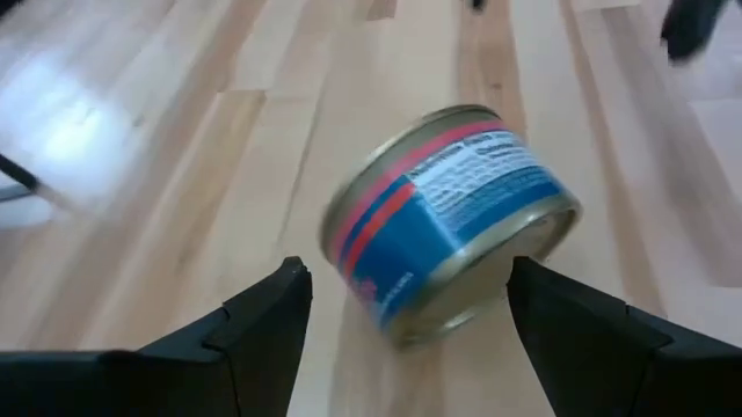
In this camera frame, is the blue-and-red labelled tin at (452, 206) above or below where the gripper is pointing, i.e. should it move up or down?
Up
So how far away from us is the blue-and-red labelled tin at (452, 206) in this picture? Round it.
10 centimeters
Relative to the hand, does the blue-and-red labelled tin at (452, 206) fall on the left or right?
Right
